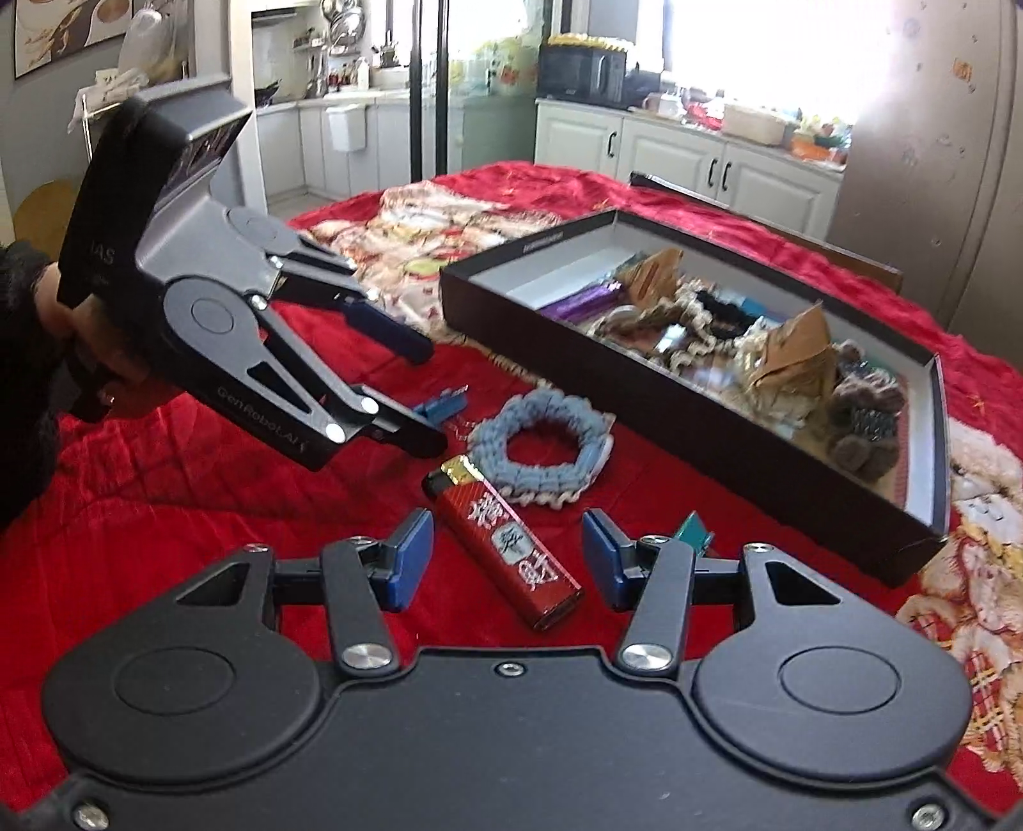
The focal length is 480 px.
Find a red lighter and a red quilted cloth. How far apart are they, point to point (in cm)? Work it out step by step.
Red lighter: pixel (513, 558), depth ~ 17.0 cm
Red quilted cloth: pixel (151, 500), depth ~ 18.5 cm
Gap across the image ~ 18.1 cm
Depth gap = 18.5 - 17.0 = 1.5 cm
Distance = sqrt(gap across the image**2 + depth gap**2) = sqrt(18.1**2 + 1.5**2) = 18.2 cm
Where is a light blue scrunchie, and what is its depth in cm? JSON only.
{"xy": [555, 486], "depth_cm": 20.1}
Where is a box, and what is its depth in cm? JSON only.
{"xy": [491, 293], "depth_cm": 26.7}
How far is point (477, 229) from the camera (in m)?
0.460
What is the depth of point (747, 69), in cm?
150.9
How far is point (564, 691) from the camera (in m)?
0.050
